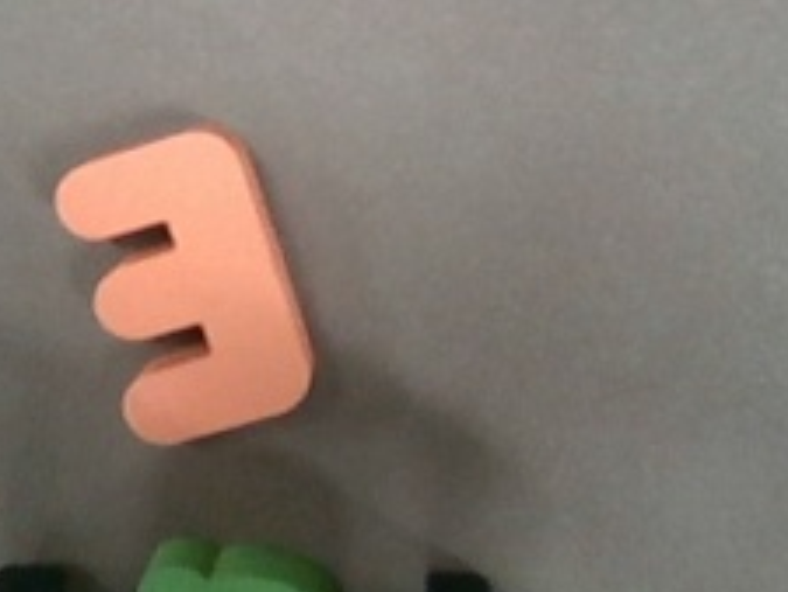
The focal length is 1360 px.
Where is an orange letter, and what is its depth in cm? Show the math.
Location: (183, 183)
Opposite edges: (142, 148), (232, 424)
Size in pixels = sqrt((232 - 142)**2 + (424 - 148)**2) = 290 px
Physical size ~ 3.1 cm
Distance = focal length * physical size / size in pixels = 1360 * 3.1 / 290 = 14.5 cm
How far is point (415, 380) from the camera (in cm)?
15.2
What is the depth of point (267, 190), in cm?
14.9
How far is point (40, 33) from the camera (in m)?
0.148
